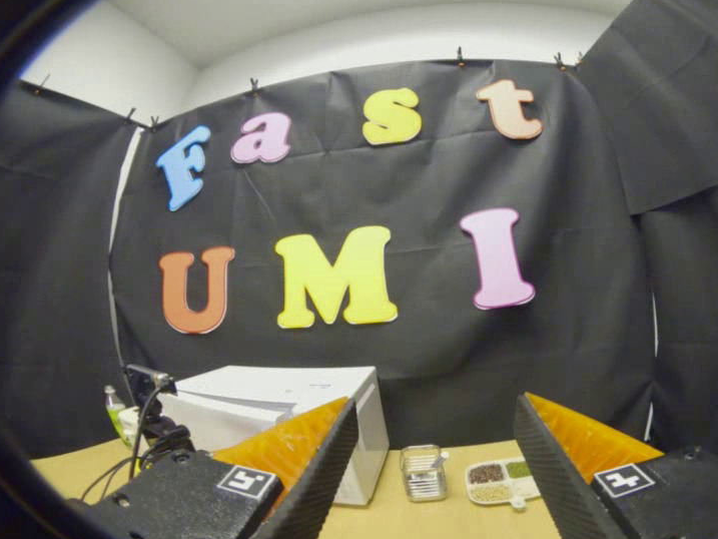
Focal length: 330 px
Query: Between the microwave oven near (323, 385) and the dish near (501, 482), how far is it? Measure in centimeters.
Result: Straight line: 39.7 centimeters.
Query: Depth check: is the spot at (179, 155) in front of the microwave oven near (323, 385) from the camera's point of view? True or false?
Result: False
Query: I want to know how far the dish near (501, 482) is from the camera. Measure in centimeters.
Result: Roughly 42.1 centimeters from the viewpoint.
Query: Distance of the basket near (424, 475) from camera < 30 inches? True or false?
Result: True
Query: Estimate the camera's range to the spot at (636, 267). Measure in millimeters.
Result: The camera is 603 millimeters from the spot at (636, 267).
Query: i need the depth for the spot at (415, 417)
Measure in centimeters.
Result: I'd say 75.1 centimeters.
